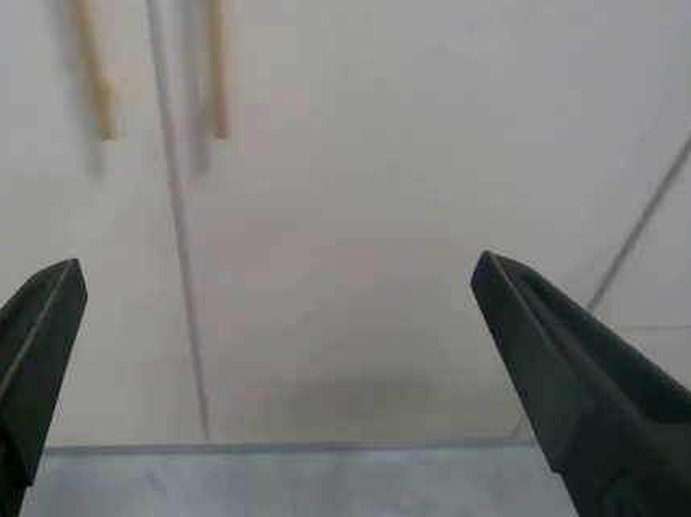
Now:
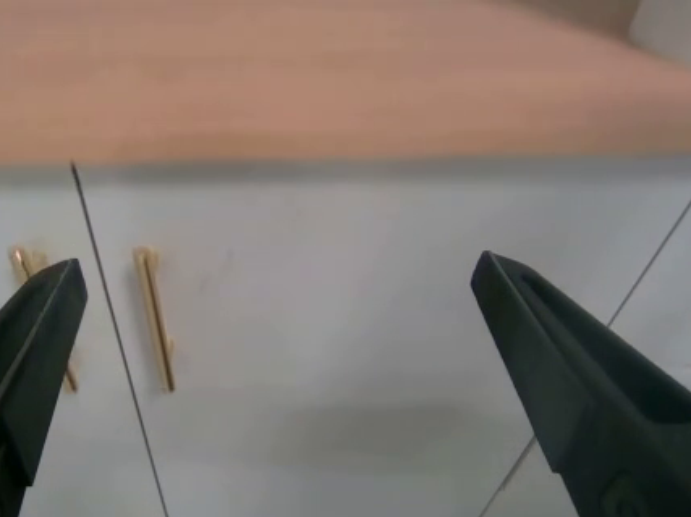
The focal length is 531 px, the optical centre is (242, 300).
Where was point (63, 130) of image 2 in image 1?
out of view
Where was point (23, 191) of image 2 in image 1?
out of view
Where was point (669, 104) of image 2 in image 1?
out of view
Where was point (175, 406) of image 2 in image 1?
[222, 195]
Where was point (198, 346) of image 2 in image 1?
[258, 84]
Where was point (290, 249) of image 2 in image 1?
out of view
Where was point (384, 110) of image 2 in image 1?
out of view
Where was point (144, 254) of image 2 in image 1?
out of view
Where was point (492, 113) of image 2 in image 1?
out of view
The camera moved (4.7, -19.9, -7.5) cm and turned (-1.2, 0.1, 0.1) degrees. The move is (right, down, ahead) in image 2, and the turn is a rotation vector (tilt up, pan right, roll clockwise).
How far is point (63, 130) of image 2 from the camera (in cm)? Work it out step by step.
Same point in image 1: out of view, so can't triangulate
Depth: about 29.4 cm
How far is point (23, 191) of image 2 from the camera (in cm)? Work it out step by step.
Same point in image 1: out of view, so can't triangulate
Depth: about 32.8 cm
